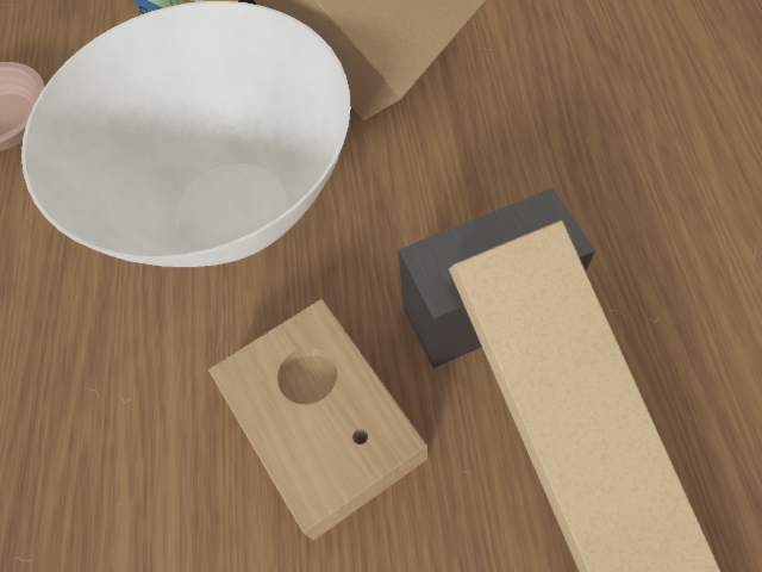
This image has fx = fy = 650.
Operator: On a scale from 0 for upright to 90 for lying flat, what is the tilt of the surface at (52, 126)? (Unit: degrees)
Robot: 21°
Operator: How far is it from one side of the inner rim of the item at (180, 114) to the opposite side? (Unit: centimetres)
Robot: 13.2 centimetres
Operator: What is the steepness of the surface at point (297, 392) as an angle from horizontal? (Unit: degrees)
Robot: 0°
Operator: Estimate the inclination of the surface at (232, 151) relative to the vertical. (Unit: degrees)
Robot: 35°
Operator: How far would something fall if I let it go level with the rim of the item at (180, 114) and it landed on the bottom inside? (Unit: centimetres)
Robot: 6.8 centimetres
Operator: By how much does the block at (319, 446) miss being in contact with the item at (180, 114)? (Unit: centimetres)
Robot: 3.1 centimetres
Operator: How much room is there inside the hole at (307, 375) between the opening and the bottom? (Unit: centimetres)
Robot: 0.9 centimetres
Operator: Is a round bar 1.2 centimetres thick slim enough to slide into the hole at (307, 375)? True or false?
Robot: True
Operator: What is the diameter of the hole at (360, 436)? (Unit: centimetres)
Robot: 0.6 centimetres
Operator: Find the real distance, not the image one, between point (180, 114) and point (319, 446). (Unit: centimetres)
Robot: 18.0 centimetres
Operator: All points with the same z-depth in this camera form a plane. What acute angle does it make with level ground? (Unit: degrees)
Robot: 27°
